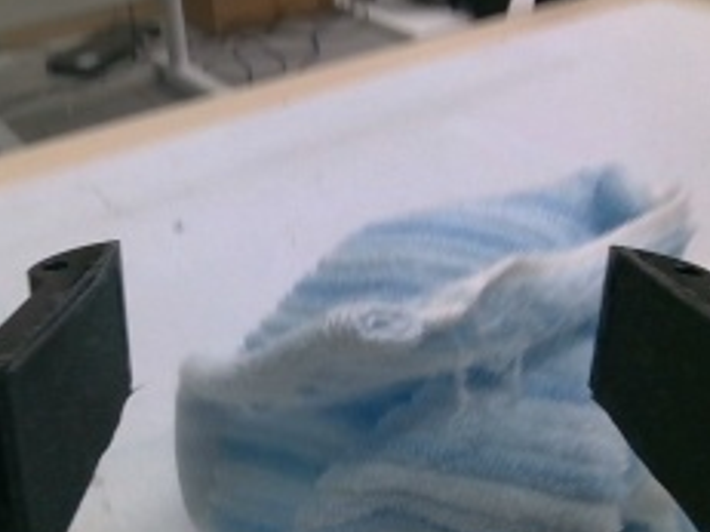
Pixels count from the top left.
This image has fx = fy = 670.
Behind the cloth @ <444, 404>, at a greater camera distance, sits the point at <81, 84>, by 184.1 centimeters.
The Euclidean distance from the cloth @ <444, 404> to the point at <548, 59> measures 42.6 centimeters.
The additional distance from the camera to the point at <244, 103>, beyond the point at <524, 238>, is 25.9 centimeters.
The camera sees the point at <705, 518> at a depth of 8.1 centimeters.
The point at <548, 59> lies at roughly 50.0 centimeters from the camera.
Measured in 3D, the distance from the point at <81, 84> to the point at <705, 518> is 217.0 centimeters.
